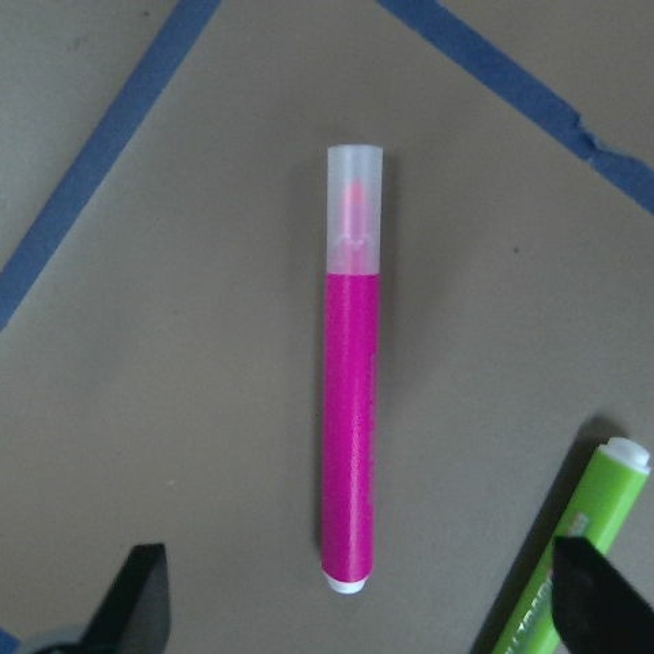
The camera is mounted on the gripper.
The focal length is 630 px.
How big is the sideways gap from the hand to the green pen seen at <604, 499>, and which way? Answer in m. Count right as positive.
0.074
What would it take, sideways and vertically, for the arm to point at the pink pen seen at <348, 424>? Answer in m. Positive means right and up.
-0.001, 0.026
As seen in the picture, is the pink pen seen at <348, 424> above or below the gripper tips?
above
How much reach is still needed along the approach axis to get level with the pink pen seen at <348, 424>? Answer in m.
0.028
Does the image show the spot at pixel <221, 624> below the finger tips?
yes
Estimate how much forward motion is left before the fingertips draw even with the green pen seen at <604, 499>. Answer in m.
0.025
